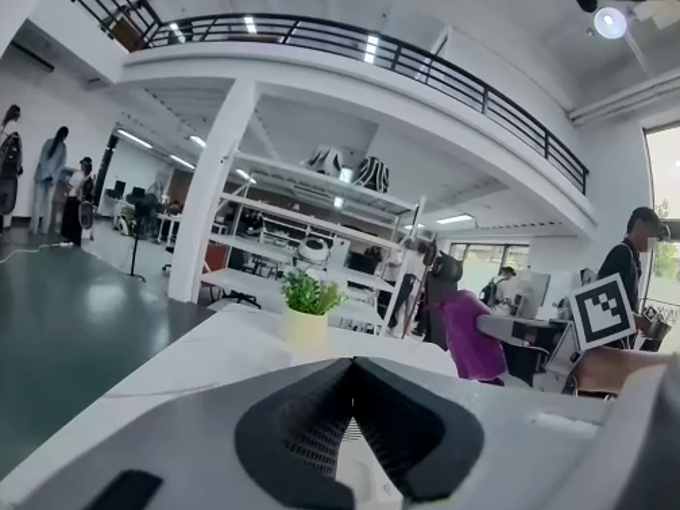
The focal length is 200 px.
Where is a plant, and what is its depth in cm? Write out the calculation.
Position in the image: (310, 296)
Edges: (283, 284), (336, 305)
Size in pixels = √((336 - 283)² + (305 - 284)²) = 57 px
Physical size ≈ 13.8 cm
Depth = focal length · physical size / size in pixels = 200 · 13.8 / 57 = 48.4 cm
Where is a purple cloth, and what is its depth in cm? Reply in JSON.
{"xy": [479, 356], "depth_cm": 23.0}
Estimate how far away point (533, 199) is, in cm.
207.7
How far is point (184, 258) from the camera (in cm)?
162.6
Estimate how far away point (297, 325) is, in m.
0.448
